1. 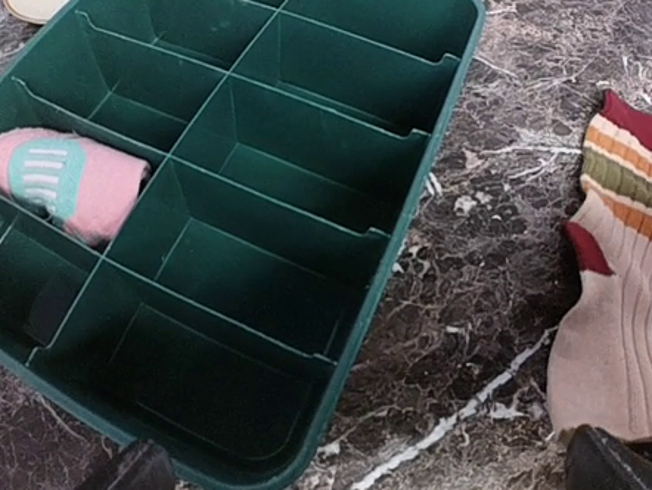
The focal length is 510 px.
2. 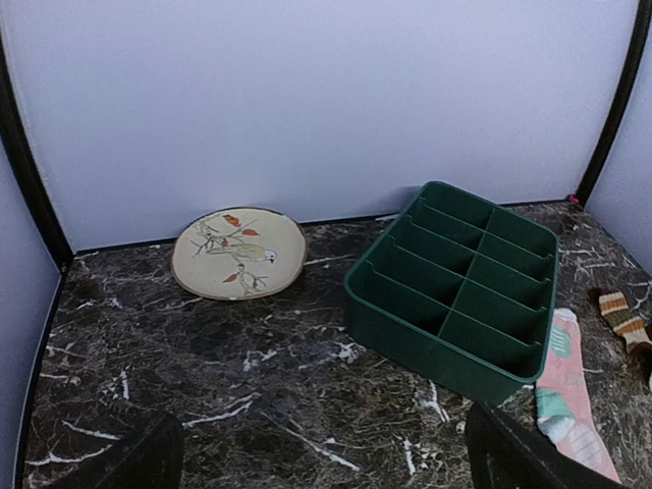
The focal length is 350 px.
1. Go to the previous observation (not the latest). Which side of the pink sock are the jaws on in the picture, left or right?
Right.
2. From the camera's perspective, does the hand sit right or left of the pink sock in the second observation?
Left.
